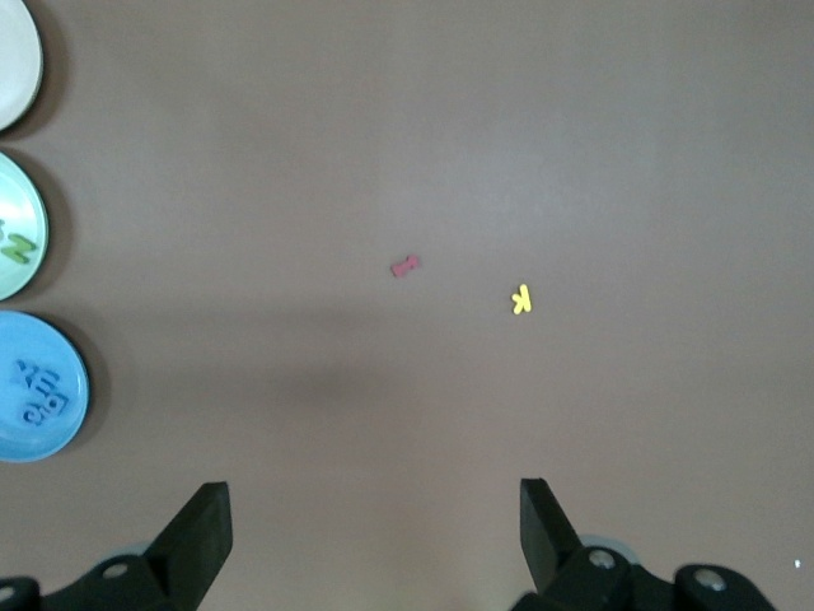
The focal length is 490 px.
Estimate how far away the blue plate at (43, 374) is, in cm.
63.5
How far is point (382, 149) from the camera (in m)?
0.60
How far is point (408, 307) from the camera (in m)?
0.62
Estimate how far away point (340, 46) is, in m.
0.58
